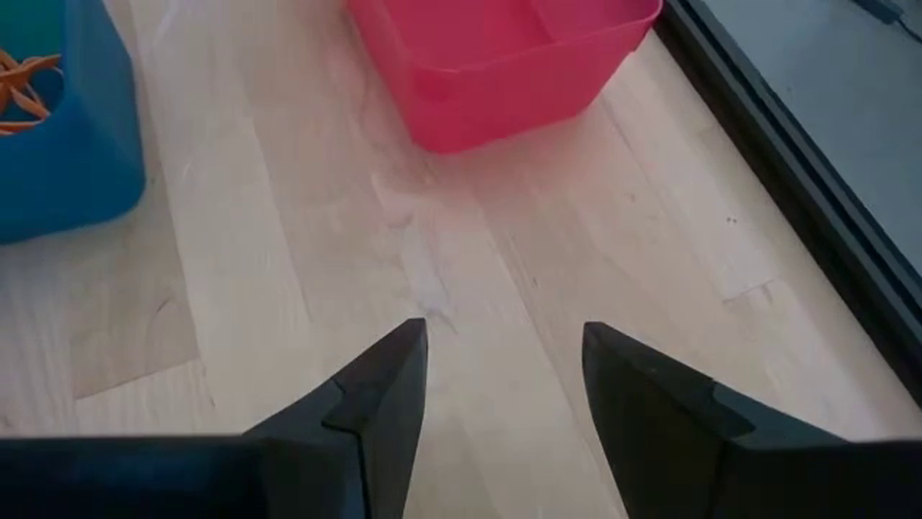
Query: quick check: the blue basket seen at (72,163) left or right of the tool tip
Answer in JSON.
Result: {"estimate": "left"}
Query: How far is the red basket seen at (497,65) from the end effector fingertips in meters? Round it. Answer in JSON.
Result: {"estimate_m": 0.13}
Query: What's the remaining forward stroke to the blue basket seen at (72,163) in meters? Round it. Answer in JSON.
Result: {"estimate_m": 0.08}
